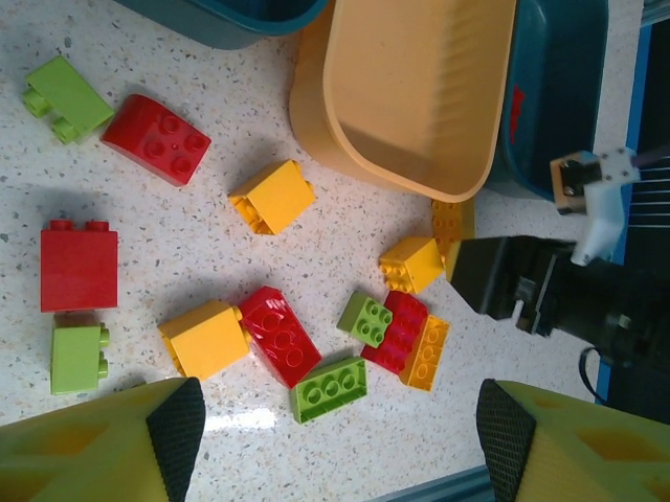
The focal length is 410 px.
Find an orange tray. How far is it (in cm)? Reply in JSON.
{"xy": [399, 89], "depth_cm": 34.1}
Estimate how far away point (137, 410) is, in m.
0.073
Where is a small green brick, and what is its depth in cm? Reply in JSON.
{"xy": [366, 319], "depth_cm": 31.4}
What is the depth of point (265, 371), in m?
0.288
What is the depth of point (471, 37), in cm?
34.8
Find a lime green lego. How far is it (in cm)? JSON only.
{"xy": [57, 88], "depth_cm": 18.4}
